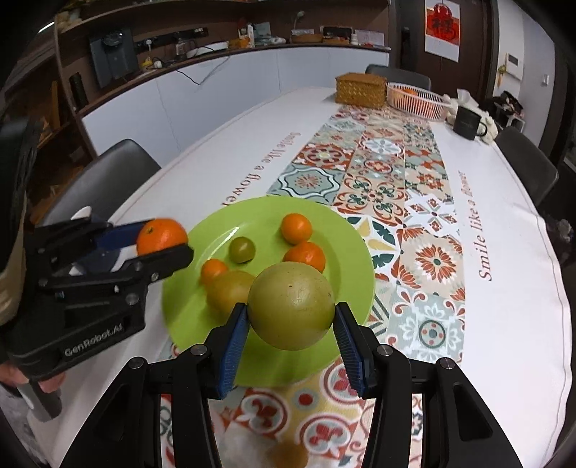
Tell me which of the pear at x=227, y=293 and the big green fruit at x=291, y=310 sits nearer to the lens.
the big green fruit
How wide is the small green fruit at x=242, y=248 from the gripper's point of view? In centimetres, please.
approximately 2.9 centimetres
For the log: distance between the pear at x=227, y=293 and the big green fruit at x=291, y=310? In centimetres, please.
approximately 8.2 centimetres
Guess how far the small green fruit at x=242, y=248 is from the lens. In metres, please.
approximately 0.225 metres
